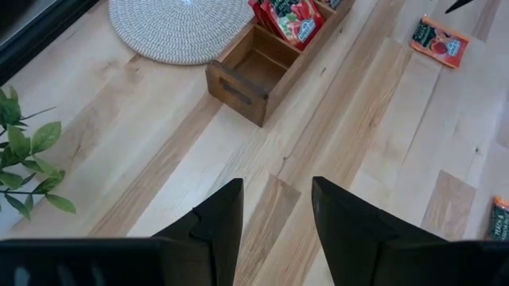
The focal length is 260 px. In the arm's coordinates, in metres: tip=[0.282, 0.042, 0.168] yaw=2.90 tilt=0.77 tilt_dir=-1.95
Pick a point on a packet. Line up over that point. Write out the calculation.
Packet: at (439, 42)
Spot straight below the gripper: (246, 229)
Gap right in the picture ≈ 0.271 m
Gap up in the picture ≈ 0.253 m
Picture right, in the arm's axes = (cos(yaw), sin(yaw)) = (cos(2.90), sin(2.90)) = (-0.971, 0.239)
Picture up, in the arm's axes = (-sin(yaw), cos(yaw)) = (-0.239, -0.971)
Move = gap right × picture right + gap up × picture up = 0.271 × (-0.971, 0.239) + 0.253 × (-0.239, -0.971) = (-0.324, -0.181) m
Goal = tip + move = (0.282, 0.042) + (-0.324, -0.181) = (-0.042, -0.139) m
Distance to move = √((-0.324)² + (-0.181)²) = 0.371 m
Lined up before moving (within 0.02 m)? 0.371 ≥ 0.02, so no
